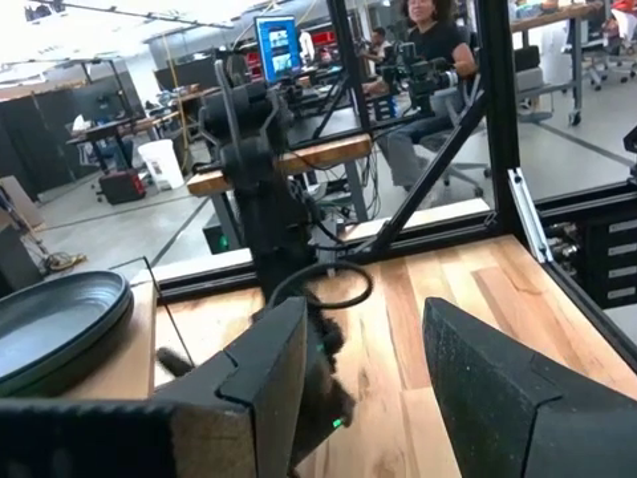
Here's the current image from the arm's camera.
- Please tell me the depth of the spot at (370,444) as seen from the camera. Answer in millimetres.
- It's about 428 millimetres away.
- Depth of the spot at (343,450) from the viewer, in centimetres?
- That's 43 centimetres.
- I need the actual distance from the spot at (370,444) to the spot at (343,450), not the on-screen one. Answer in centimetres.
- ~3 centimetres
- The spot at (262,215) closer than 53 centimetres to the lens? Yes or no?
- yes
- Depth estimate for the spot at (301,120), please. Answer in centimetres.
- About 238 centimetres.
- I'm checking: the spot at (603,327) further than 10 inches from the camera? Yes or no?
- yes
